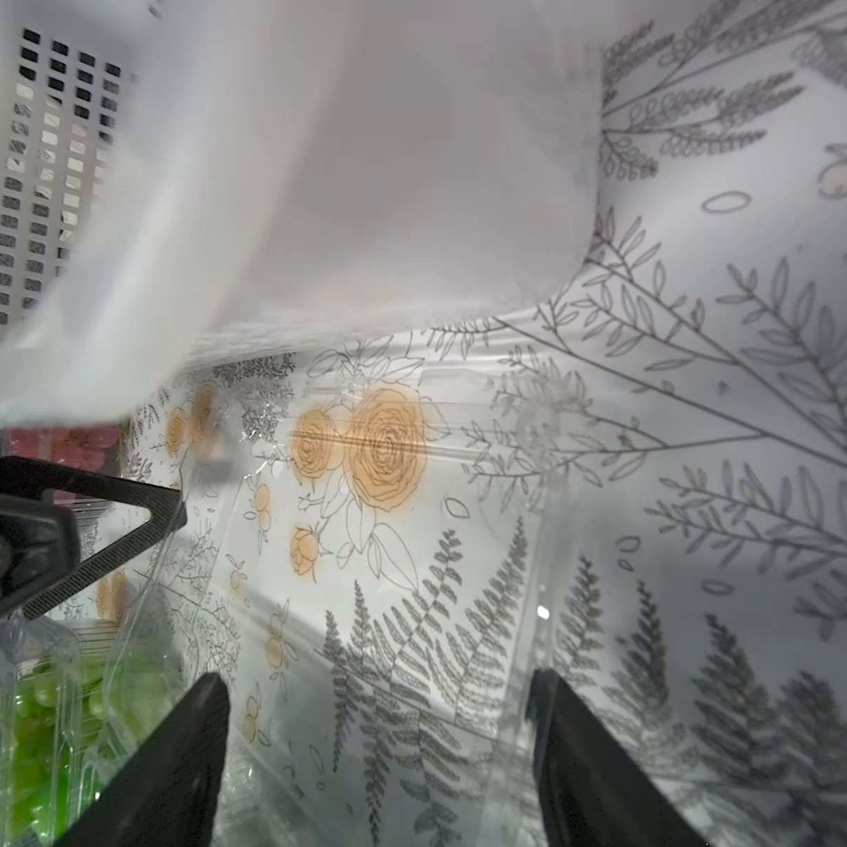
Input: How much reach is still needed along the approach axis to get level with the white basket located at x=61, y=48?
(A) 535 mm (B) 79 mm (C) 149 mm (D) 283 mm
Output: D
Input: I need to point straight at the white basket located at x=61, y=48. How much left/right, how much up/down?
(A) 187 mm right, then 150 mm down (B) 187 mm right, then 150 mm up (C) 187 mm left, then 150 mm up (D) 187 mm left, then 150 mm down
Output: C
